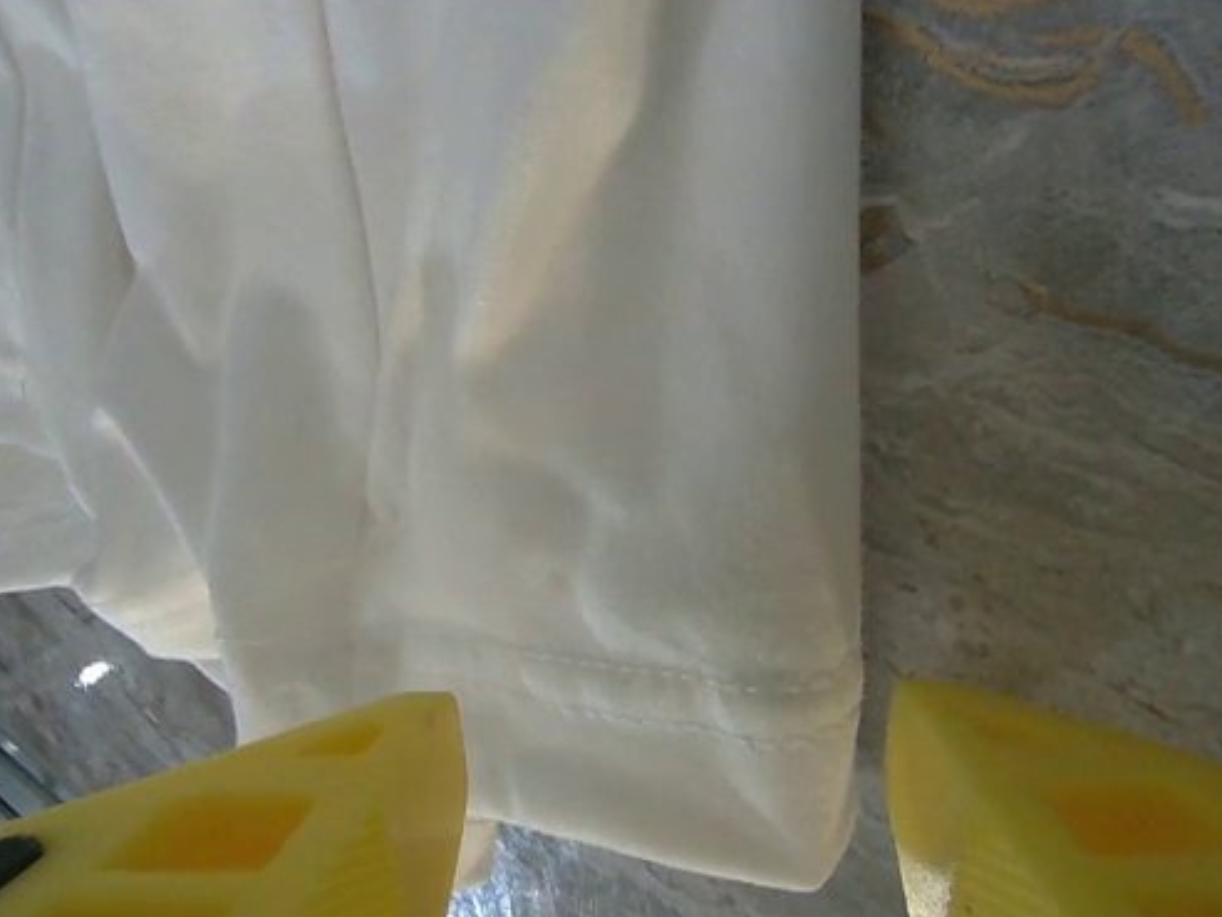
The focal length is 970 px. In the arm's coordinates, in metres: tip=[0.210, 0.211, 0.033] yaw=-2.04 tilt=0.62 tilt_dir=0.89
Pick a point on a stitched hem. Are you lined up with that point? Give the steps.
Stitched hem: at (687, 700)
Where the gripper would land if it went straight down: (718, 689)
Gap right in the picture ≈ -0.004 m
Gap up in the picture ≈ -0.003 m
Picture right, in the arm's axes = (cos(yaw), sin(yaw)) = (cos(-2.04), sin(-2.04)) = (-0.452, -0.892)
Picture up, in the arm's axes = (-sin(yaw), cos(yaw)) = (0.892, -0.452)
Move = gap right * picture right + gap up * picture up = -0.004 * (-0.452, -0.892) + (-0.003) * (0.892, -0.452) = (-0.001, 0.005) m
New position = tip + move = (0.210, 0.211) + (-0.001, 0.005) = (0.209, 0.216) m
Distance to move = sqrt((-0.001)^2 + 0.005^2) = 0.005 m
Lined up (within 0.02 m)? 0.005 < 0.02, so yes
